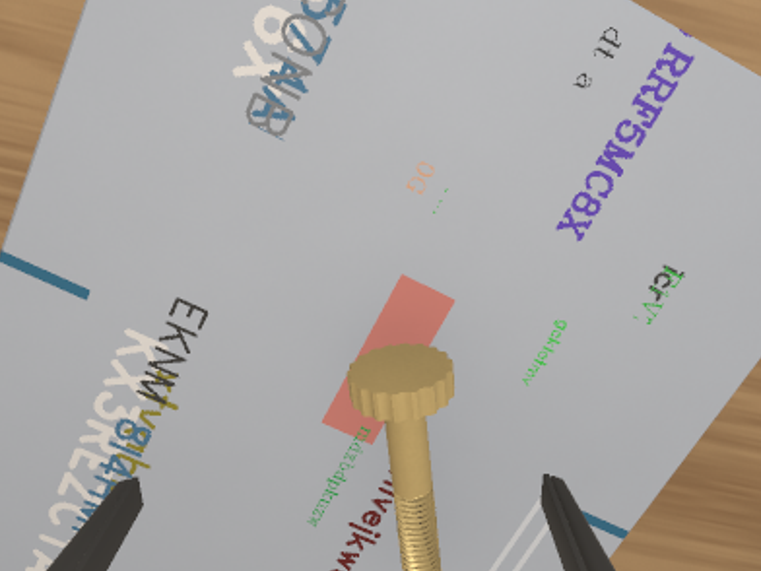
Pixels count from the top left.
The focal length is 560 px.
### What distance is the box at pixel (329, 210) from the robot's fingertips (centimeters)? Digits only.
5.3

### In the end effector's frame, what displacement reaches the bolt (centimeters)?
1.1 right; 2.5 up; 0.7 back

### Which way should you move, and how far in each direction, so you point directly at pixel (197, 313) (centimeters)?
2.8 left; 3.1 up

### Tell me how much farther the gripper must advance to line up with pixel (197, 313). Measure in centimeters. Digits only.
1.2

